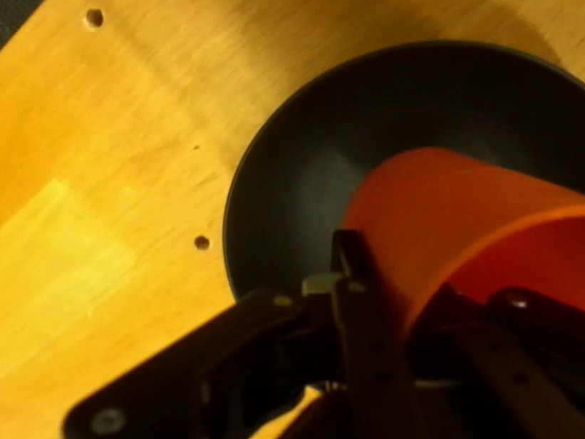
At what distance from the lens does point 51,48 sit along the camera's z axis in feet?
0.906

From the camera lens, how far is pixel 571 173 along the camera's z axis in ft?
0.763

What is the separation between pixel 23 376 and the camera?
378mm

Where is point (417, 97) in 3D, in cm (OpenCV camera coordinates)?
(5.7, -5.6, 24.2)

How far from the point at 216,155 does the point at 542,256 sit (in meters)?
0.173

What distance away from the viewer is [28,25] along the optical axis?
27.4cm

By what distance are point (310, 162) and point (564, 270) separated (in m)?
0.129

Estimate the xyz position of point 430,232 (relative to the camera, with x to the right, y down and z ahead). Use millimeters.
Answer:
(34, 3, 133)

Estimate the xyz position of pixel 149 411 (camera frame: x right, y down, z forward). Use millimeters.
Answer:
(-24, 32, 86)

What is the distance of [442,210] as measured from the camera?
13.9 cm

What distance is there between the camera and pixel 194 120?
0.282 m

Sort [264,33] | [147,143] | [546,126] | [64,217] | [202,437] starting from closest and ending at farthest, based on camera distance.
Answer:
1. [202,437]
2. [546,126]
3. [264,33]
4. [147,143]
5. [64,217]

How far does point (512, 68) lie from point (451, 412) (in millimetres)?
148

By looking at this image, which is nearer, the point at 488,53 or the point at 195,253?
the point at 488,53

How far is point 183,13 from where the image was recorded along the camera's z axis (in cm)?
26.0

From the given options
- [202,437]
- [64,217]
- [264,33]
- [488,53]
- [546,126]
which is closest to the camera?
[202,437]

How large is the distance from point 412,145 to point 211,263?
0.449 feet

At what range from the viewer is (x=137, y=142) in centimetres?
29.1

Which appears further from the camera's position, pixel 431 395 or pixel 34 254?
pixel 34 254

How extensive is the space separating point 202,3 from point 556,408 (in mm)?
238

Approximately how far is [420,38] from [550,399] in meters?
0.204

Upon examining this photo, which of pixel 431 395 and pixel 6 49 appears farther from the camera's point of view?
pixel 6 49

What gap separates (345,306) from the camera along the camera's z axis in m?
0.118
